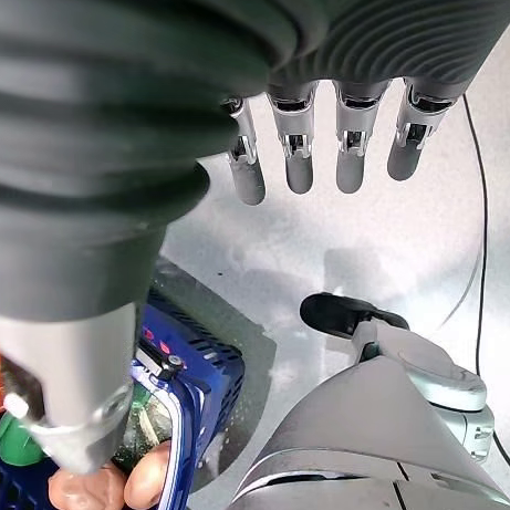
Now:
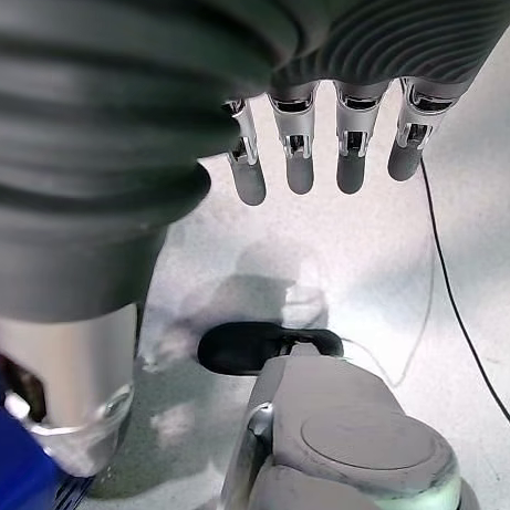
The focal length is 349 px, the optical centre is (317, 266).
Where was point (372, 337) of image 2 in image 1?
[437, 320]
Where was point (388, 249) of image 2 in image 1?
[453, 244]
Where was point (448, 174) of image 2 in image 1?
out of view
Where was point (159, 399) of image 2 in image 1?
[271, 360]
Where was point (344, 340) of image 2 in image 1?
[413, 321]
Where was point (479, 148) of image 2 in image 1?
out of view
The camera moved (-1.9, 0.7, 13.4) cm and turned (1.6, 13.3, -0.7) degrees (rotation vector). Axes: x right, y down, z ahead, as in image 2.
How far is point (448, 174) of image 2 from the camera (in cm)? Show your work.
In image 1: out of view, so can't triangulate
Depth by eye ≈ 60.1 cm
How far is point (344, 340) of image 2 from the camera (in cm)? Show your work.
In image 1: (413, 321)
Lens distortion: small
Corrected for the turn = (413, 321) rotated by (-1.6, -13.3, 0.7) degrees = (329, 330)
Parallax in x = 329 - 344 = -15 px
Pixels from centre = 329 - 317 = 12 px
Depth = (focal length * move right - pixels from centre * move ahead) / parallax = (349 * (-1.9) - 12 * 13.4) / (-15) = (-663.1 - 160.8) / (-15) = -823.9 / (-15) = 54.9 cm
